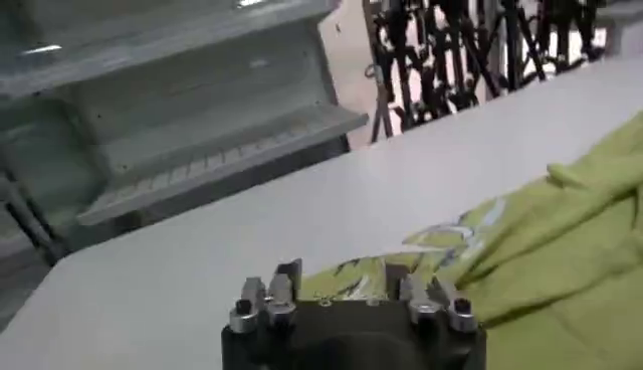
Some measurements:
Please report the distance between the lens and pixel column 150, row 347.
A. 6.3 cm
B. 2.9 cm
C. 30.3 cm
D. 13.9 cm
C
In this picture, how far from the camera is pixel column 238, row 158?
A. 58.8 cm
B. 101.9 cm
B
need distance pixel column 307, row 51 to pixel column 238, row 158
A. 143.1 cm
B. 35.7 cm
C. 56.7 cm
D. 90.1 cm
C
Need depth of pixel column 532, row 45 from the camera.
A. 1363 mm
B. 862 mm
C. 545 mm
A
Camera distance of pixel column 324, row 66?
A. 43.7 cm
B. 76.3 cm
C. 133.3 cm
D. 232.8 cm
C
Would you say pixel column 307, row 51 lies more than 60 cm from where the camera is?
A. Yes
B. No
A
